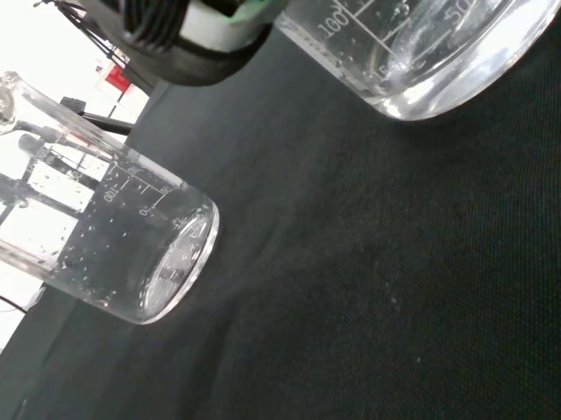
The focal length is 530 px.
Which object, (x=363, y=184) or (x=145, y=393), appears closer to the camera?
(x=363, y=184)

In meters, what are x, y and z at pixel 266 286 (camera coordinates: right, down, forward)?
(-0.005, 0.023, 0.158)

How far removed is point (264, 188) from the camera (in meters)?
0.204

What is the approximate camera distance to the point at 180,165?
0.343 metres

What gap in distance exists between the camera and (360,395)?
103 millimetres

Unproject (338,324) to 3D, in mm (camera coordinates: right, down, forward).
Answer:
(13, 26, 121)

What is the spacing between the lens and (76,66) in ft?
16.013

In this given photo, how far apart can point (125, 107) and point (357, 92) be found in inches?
200.44

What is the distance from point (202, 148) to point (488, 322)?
0.254m

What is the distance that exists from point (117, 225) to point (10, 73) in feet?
0.218

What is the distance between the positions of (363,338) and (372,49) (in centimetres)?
6.3

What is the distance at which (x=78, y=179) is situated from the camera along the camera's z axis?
0.639 feet

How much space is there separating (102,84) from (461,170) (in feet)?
16.892

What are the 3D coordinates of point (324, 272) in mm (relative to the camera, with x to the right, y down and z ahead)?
(11, 16, 137)

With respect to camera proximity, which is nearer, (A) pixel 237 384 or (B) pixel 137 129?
(A) pixel 237 384

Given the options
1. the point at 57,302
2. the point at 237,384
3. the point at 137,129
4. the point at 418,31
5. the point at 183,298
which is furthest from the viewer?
the point at 137,129

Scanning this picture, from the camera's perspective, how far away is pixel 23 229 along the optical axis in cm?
18.9

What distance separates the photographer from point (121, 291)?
209mm

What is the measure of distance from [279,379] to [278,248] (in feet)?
0.157

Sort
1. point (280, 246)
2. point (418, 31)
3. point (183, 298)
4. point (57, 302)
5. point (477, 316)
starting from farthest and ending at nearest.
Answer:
point (57, 302) > point (183, 298) > point (280, 246) > point (418, 31) > point (477, 316)

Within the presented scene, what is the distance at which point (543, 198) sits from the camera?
3.71 inches

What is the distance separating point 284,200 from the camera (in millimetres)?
183

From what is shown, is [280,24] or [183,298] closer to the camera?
[280,24]
